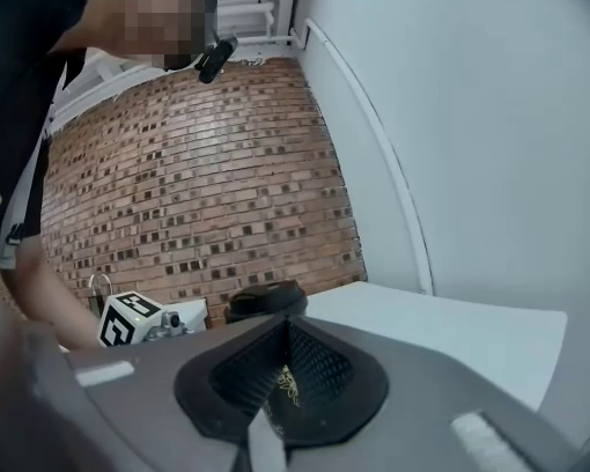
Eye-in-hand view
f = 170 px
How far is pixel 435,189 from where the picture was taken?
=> approximately 0.417m
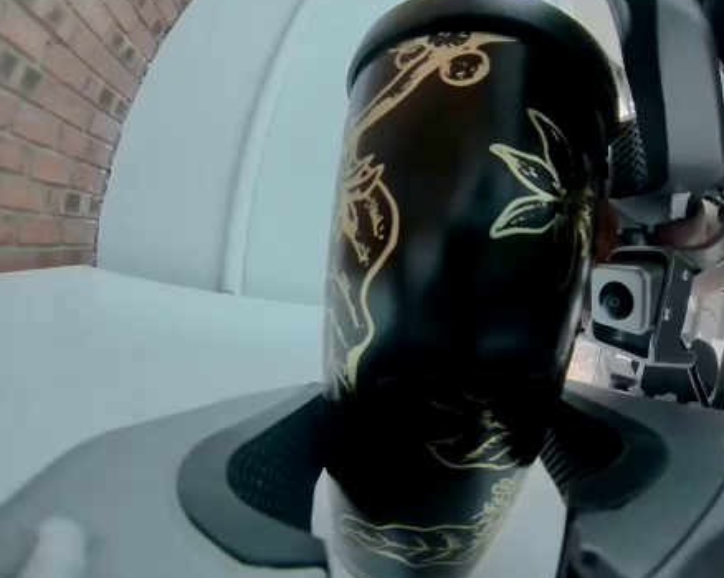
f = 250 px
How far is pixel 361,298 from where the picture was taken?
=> approximately 0.075m
